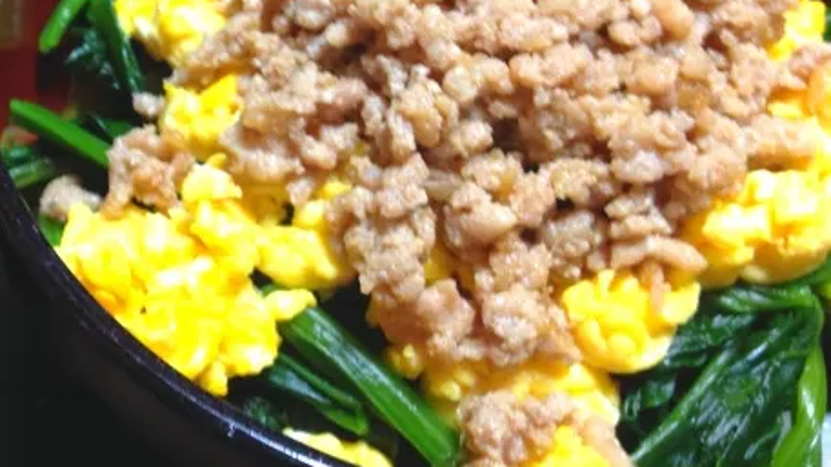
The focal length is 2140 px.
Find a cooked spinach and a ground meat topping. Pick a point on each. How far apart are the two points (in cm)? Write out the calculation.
Cooked spinach: pixel (319, 395), depth ~ 32.0 cm
Ground meat topping: pixel (484, 59), depth ~ 31.0 cm
Gap across the image ~ 5.5 cm
Depth gap = 32.0 - 31.0 = 1.0 cm
Straight-line distance = sqrt(gap across the image**2 + depth gap**2) = sqrt(5.5**2 + 1.0**2) = 5.6 cm
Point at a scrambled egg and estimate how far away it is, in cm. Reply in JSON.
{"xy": [184, 280], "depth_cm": 31.9}
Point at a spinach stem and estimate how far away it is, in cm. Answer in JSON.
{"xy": [375, 387], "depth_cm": 31.6}
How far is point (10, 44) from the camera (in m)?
0.344
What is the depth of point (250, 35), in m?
0.327
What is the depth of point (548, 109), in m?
0.310
